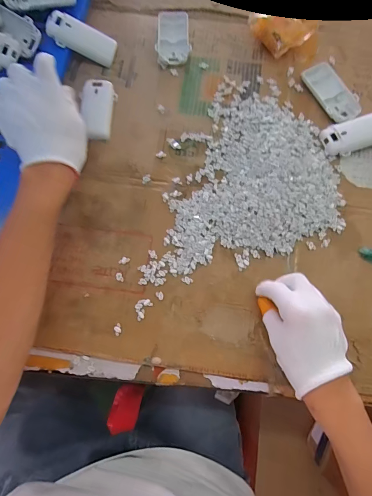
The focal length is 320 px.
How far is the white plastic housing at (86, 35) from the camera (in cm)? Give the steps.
Opposite edges: (46, 21), (114, 57)
True size ≈ 11.4 cm
Apparent size = √((114 - 46)² + (57 - 21)²) = 77 px
Distance from the camera = focal length × true size / apparent size = 320 × 11.4 / 77 = 47.4 cm
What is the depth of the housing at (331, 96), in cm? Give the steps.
Opposite edges: (310, 67), (352, 119)
True size ≈ 9.7 cm
Apparent size = √((352 - 310)² + (119 - 67)²) = 67 px
Distance from the camera = focal length × true size / apparent size = 320 × 9.7 / 67 = 46.3 cm
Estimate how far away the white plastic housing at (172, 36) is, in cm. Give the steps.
Opposite edges: (169, 11), (174, 66)
True size ≈ 8.5 cm
Apparent size = √((174 - 169)² + (66 - 11)²) = 55 px
Distance from the camera = focal length × true size / apparent size = 320 × 8.5 / 55 = 49.5 cm
